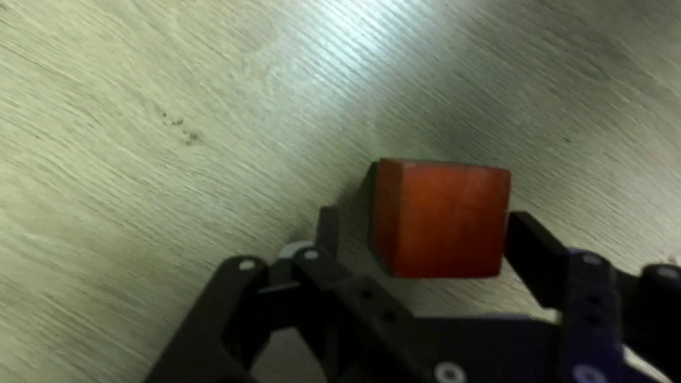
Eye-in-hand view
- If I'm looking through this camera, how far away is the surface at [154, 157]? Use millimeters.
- 206mm
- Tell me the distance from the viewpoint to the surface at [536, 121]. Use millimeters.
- 229mm
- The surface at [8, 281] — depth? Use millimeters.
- 205mm
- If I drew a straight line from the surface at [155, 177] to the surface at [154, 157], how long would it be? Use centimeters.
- 1.0cm
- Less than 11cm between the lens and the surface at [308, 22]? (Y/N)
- N
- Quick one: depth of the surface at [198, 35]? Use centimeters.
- 20.4cm
